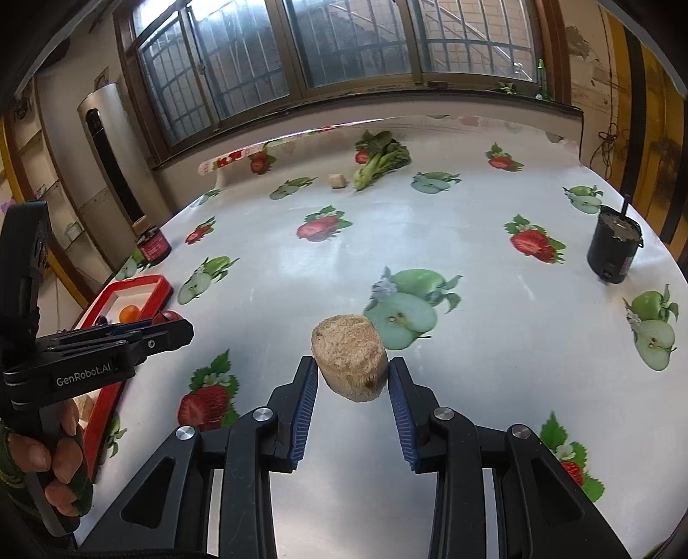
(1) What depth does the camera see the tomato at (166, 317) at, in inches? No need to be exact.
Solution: Roughly 6 in.
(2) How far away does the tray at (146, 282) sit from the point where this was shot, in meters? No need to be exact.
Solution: Roughly 0.31 m.
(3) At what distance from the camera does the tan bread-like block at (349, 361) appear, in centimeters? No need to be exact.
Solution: Roughly 11 cm.
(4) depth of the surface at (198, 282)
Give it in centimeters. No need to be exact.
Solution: Roughly 31 cm.
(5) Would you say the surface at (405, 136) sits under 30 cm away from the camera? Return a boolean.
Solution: False
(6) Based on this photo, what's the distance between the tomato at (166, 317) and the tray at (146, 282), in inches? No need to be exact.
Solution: Roughly 9 in.
